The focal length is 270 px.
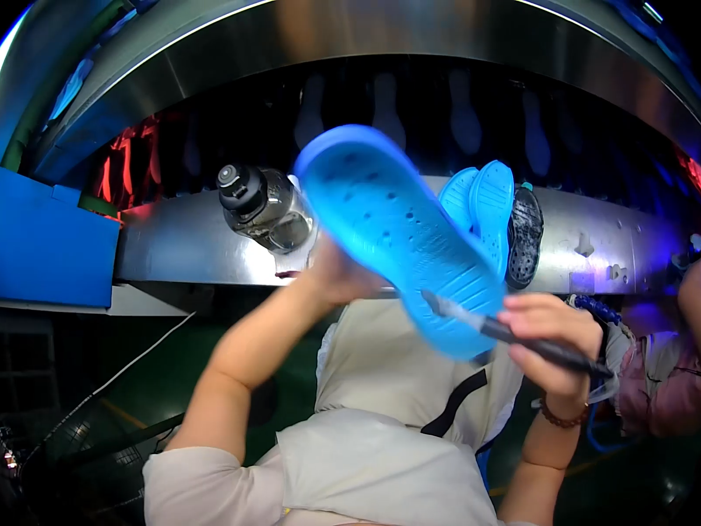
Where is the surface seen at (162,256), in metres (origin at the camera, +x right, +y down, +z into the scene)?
(-0.503, -0.023, 0.598)

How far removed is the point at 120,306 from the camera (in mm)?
635

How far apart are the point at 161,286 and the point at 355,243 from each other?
81.5 centimetres

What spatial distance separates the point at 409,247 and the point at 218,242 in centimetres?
51.8

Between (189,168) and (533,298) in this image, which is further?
(189,168)

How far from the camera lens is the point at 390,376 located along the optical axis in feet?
1.270

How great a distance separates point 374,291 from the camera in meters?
0.294

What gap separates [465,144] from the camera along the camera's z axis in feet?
1.869

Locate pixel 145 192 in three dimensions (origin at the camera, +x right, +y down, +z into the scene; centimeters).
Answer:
(-72.8, -26.6, 73.7)

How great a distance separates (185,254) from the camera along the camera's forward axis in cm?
59.0

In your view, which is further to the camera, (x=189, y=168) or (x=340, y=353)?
(x=189, y=168)

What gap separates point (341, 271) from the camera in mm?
276

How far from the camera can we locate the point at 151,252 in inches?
24.00

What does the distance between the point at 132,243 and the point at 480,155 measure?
1028 mm

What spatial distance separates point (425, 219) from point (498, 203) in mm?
353

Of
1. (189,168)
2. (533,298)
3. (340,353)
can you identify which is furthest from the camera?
(189,168)

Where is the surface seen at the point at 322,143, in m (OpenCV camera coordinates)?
(-0.018, -0.080, 0.167)

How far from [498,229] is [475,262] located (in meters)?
0.300

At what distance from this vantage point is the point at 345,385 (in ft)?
1.329

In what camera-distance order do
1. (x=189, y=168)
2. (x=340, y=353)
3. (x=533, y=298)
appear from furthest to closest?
(x=189, y=168), (x=340, y=353), (x=533, y=298)

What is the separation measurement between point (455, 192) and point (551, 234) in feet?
0.787

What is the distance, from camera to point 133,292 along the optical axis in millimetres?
682
